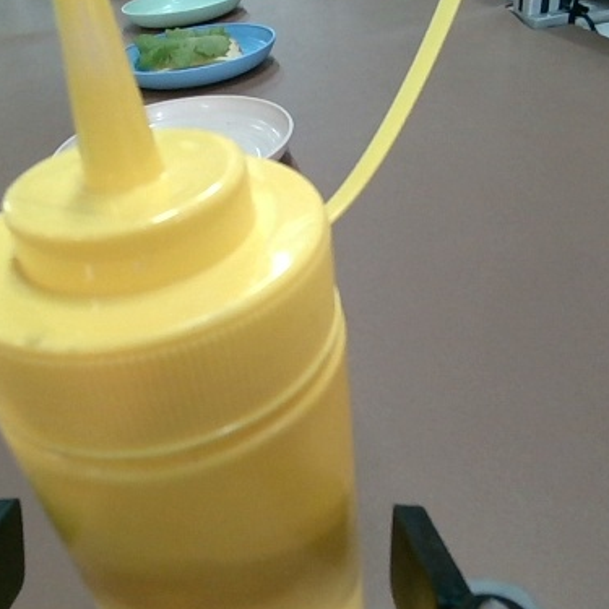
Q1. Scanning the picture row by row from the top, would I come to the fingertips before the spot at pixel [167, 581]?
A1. yes

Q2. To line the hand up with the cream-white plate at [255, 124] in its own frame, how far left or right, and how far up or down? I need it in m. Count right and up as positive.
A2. [0.016, 0.158]

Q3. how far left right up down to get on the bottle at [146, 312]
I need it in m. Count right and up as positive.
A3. [-0.004, 0.066]

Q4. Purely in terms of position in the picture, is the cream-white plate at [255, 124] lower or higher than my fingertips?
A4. higher

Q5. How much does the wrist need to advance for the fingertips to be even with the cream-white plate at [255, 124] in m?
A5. 0.402

